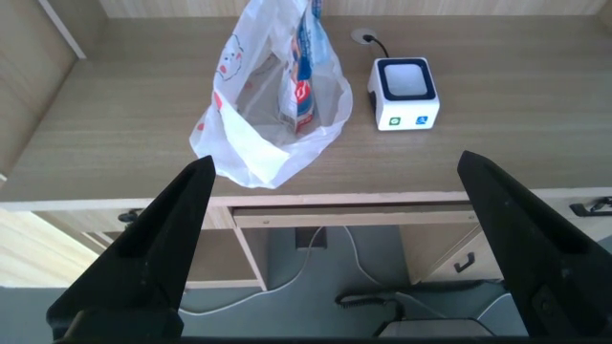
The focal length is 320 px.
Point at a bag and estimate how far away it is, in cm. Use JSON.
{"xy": [258, 143], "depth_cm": 38.7}
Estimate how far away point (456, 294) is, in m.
1.015
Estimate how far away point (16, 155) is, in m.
0.492
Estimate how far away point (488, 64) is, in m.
0.603
